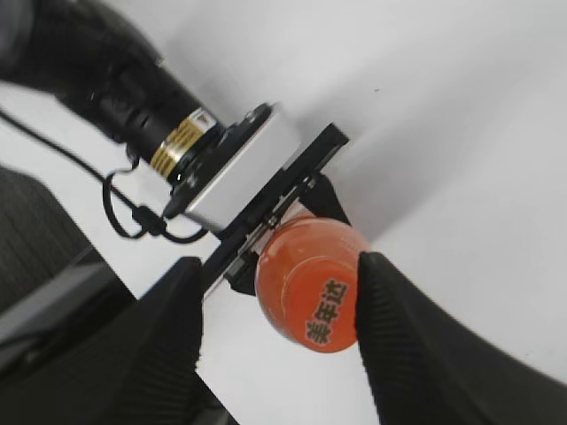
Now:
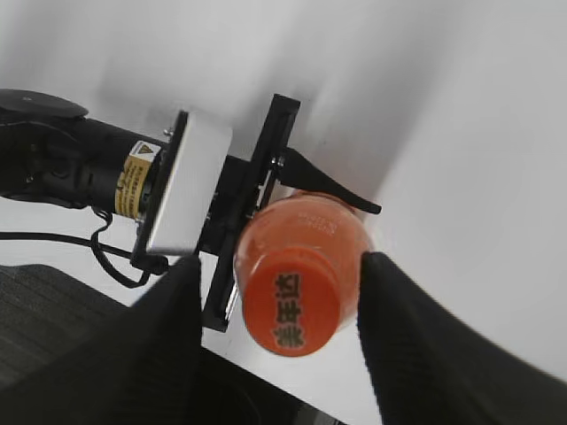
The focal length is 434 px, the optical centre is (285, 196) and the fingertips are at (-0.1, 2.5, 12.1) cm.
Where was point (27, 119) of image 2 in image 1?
[124, 44]
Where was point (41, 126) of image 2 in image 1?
[128, 55]
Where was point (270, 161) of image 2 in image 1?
[302, 179]
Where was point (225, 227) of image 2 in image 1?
[244, 221]
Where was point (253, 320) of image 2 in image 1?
[292, 309]
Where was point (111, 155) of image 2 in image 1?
[172, 110]
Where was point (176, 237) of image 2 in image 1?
[215, 212]
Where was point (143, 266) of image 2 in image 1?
[146, 224]
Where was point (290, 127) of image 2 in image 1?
[329, 156]
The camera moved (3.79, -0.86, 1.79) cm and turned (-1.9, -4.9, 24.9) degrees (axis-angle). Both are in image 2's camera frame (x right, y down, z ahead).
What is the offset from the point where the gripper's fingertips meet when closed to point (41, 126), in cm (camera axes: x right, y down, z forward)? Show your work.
Match in image 1: (128, 55)
Lens distortion: small
With the camera's turn undone = (128, 55) rotated by (1.9, 4.9, -24.9) degrees = (120, 114)
Shift in x = 120 - 41 = 79 px
Pixels from centre = 120 - 285 = -165 px
Depth = (focal length * move right - pixels from centre * move ahead) / shift = (434 * 3.79 - (-165) * 1.79) / 79 = (1644.86 - (-295.35)) / 79 = 1940.21 / 79 = 24.6 cm
Right of the camera = (x - centre x) * depth / focal length = (41 - 285) * 24.6 / 434 = -13.8 cm
Down from the camera = (y - centre y) * depth / focal length = (126 - 196) * 24.6 / 434 = -4.0 cm
From the fingertips = (right, down, depth) - fingertips = (-13.8, -4.0, 24.6) - (-0.1, 2.5, 12.1) = (-13.7, -6.5, 12.5) cm
Between the fingers? no
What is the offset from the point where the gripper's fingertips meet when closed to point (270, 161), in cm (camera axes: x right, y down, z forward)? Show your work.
Match in image 1: (302, 179)
Lens distortion: small
With the camera's turn undone = (302, 179) rotated by (1.9, 4.9, -24.9) degrees = (326, 151)
Shift in x = 326 - 270 = 56 px
Pixels from centre = 326 - 285 = 41 px
Depth = (focal length * move right - pixels from centre * move ahead) / shift = (434 * 3.79 - 41 * 1.79) / 56 = (1644.86 - 73.39) / 56 = 1571.47 / 56 = 28.1 cm
Right of the camera = (x - centre x) * depth / focal length = (270 - 285) * 28.1 / 434 = -1.0 cm
Down from the camera = (y - centre y) * depth / focal length = (161 - 196) * 28.1 / 434 = -2.3 cm
From the fingertips = (right, down, depth) - fingertips = (-1.0, -2.3, 28.1) - (-0.1, 2.5, 12.1) = (-0.9, -4.8, 16.0) cm
Between the fingers? no
